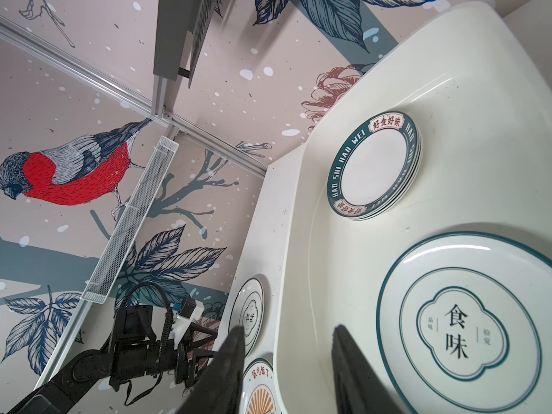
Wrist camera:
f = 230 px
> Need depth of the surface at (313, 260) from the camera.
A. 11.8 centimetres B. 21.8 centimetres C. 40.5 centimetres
C. 40.5 centimetres
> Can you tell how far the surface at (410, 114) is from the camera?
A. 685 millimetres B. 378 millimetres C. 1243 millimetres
B. 378 millimetres
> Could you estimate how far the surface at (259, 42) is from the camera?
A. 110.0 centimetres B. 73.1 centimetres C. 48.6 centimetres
C. 48.6 centimetres
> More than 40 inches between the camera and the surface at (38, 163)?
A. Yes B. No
B. No
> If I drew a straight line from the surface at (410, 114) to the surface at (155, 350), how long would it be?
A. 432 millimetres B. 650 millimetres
B. 650 millimetres
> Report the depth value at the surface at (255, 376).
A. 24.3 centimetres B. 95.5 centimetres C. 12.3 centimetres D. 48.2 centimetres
D. 48.2 centimetres
